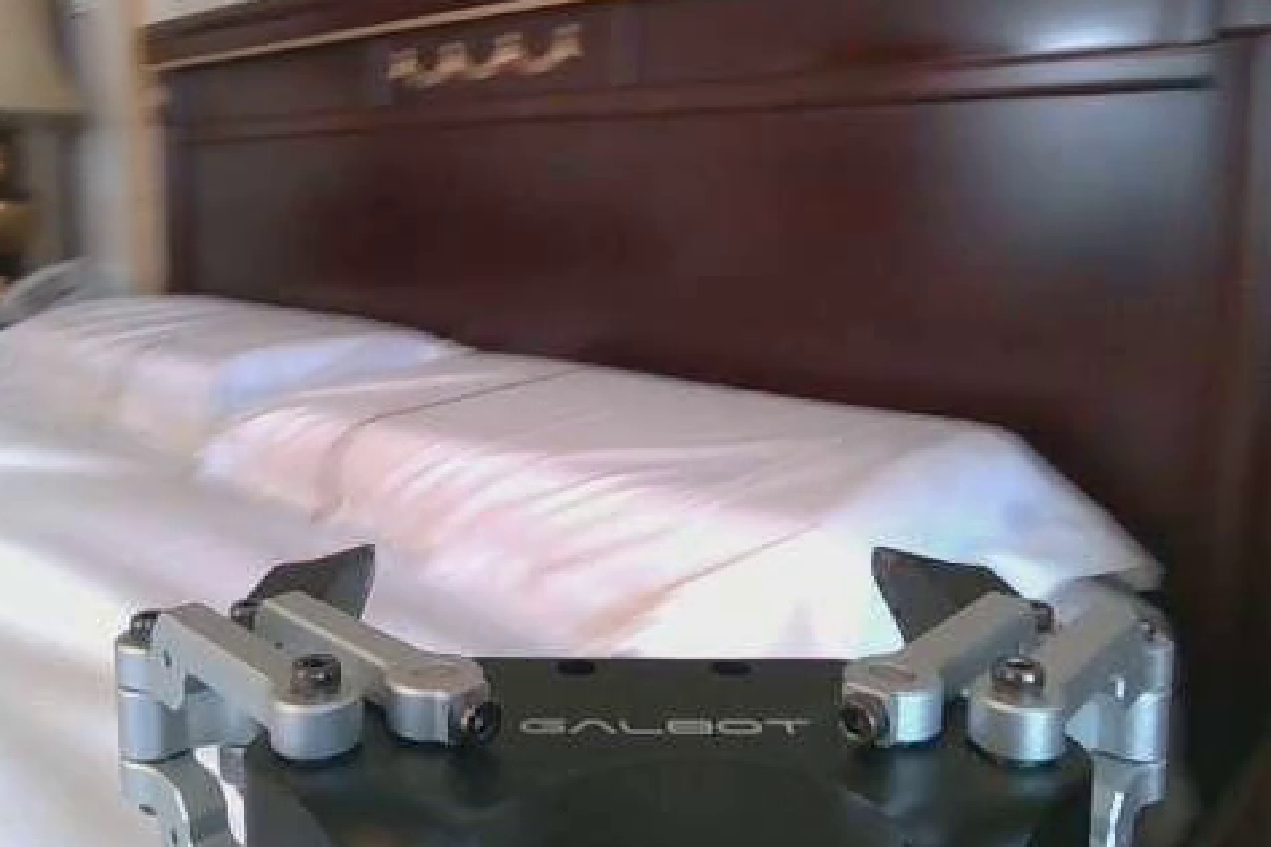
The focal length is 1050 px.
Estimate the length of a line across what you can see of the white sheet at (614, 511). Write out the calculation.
Real size ≈ 76.3 cm
Edge pixels: (204, 453), (1083, 578)
Size in pixels = sqrt((1083 - 204)^2 + (578 - 453)^2) = 888 px
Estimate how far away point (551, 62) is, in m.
1.293
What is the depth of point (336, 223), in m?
1.663
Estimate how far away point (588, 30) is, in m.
1.245
